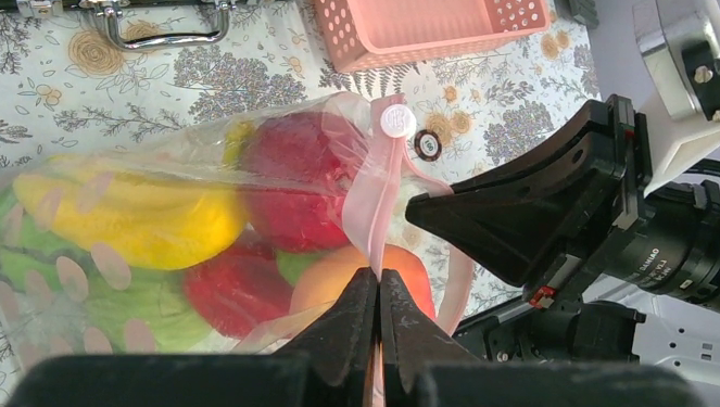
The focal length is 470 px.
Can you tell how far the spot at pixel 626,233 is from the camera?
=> 19.4 cm
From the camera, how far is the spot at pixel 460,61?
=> 61.7 cm
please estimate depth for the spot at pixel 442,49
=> 52.5 cm
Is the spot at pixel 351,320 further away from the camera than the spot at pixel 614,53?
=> Nope
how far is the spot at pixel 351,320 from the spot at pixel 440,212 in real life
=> 18.0 cm
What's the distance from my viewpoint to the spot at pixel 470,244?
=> 26.9 cm
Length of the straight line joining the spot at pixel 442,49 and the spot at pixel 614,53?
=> 44.2 cm
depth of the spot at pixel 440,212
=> 26.8 cm
